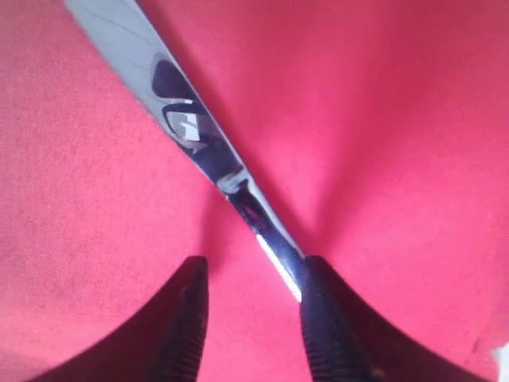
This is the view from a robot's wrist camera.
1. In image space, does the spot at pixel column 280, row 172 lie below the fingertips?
no
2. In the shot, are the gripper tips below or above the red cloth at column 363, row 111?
below
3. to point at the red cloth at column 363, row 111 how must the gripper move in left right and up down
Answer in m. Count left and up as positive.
(-0.033, +0.050)
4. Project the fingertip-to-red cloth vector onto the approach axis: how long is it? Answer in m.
0.020
